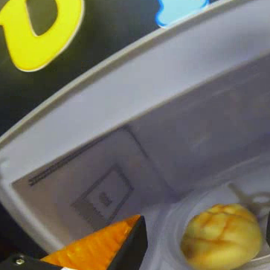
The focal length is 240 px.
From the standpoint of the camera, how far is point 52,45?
506mm

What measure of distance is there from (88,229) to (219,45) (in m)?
0.203

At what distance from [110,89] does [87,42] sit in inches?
16.39

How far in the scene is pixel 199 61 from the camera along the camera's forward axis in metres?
0.094

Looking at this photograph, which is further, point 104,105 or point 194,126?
point 194,126

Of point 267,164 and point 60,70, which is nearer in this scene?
point 267,164

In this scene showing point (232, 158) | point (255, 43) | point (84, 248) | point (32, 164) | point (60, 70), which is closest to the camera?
point (255, 43)

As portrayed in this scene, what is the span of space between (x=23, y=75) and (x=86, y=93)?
1.767 ft

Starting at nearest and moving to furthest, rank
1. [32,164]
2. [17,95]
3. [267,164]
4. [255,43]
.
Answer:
1. [255,43]
2. [32,164]
3. [267,164]
4. [17,95]

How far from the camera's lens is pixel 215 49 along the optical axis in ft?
0.298

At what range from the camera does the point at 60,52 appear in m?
0.500

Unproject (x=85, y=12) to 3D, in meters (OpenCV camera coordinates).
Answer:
(-0.125, -0.288, 0.455)

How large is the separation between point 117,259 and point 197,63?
10.6cm

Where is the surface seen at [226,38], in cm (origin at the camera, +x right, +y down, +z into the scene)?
(3.6, -4.6, 8.8)

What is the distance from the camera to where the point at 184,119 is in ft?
1.220

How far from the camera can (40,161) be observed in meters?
0.139

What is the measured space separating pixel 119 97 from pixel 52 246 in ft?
0.481

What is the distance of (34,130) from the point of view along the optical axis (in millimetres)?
132

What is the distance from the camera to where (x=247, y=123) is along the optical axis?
0.338 metres

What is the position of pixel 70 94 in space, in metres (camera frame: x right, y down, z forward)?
(-0.033, -0.022, 0.117)

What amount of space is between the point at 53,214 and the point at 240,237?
5.68 inches

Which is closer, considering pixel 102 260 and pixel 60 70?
pixel 102 260

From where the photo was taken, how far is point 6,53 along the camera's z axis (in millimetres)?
574
